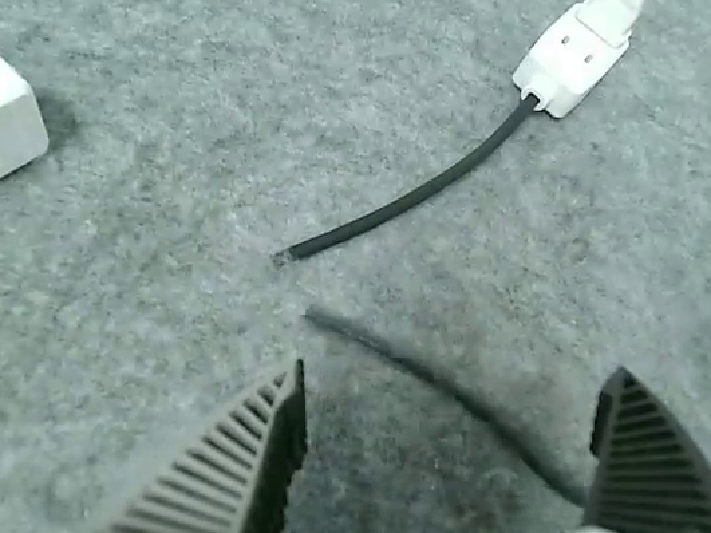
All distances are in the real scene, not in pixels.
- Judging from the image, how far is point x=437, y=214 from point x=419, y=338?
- The actual distance between point x=437, y=214 and point x=419, y=338 is close to 3.8 cm.
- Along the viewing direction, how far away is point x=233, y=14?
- The z-distance from the camera to point x=233, y=14 is 18.5 cm.
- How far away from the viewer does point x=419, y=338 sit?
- Relative to the camera, point x=419, y=338 sits at a depth of 16.9 cm.
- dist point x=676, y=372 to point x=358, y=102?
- Straight-line distance, point x=676, y=372 to point x=358, y=102: 12.9 cm.
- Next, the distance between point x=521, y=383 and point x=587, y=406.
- The direct distance between point x=521, y=383 and point x=587, y=406 works out to 2.1 cm.
